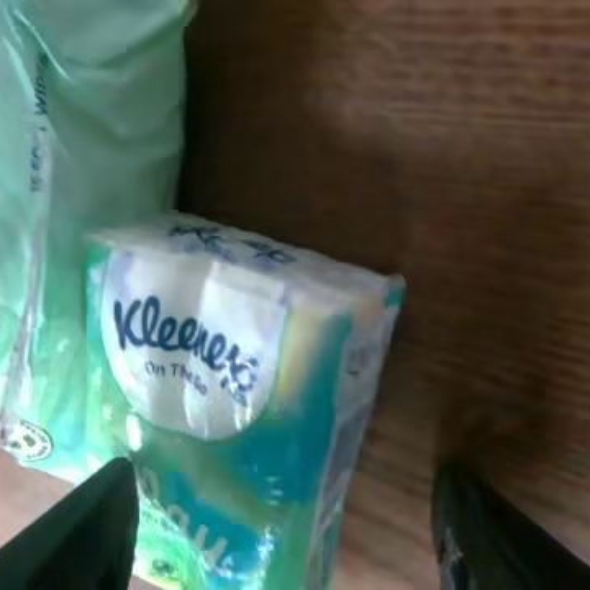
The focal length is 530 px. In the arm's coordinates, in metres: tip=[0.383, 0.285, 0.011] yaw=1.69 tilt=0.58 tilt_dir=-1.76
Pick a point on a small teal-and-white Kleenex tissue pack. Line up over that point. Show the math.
Small teal-and-white Kleenex tissue pack: pixel (235, 412)
Spot straight below the gripper: (277, 488)
Offset right in the image ≈ -0.001 m
Offset up in the image ≈ 0.020 m
Image right, in the arm's axes = (cos(yaw), sin(yaw)) = (cos(1.69), sin(1.69)) = (-0.119, 0.993)
Image up, in the arm's axes = (-sin(yaw), cos(yaw)) = (-0.993, -0.119)
Move = offset right × image right + offset up × image up = -0.001 × (-0.119, 0.993) + 0.020 × (-0.993, -0.119) = (-0.020, -0.003) m
Goal = tip + move = (0.383, 0.285) + (-0.020, -0.003) = (0.363, 0.282) m
Length of the move = √((-0.020)² + (-0.003)²) = 0.02022 m
Lined up already (within 0.02 m)? 0.02022 ≥ 0.02, so no
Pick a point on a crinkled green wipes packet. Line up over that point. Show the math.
Crinkled green wipes packet: pixel (7, 199)
Spot straight below the gripper: (277, 488)
Offset right in the image ≈ -0.041 m
Offset up in the image ≈ 0.050 m
Image right, in the arm's axes = (cos(yaw), sin(yaw)) = (cos(1.69), sin(1.69)) = (-0.119, 0.993)
Image up, in the arm's axes = (-sin(yaw), cos(yaw)) = (-0.993, -0.119)
Move = offset right × image right + offset up × image up = -0.041 × (-0.119, 0.993) + 0.050 × (-0.993, -0.119) = (-0.045, -0.047) m
Goal = tip + move = (0.383, 0.285) + (-0.045, -0.047) = (0.338, 0.238) m
Length of the move = √((-0.045)² + (-0.047)²) = 0.065 m
Lined up already (within 0.02 m)? 0.065 ≥ 0.02, so no
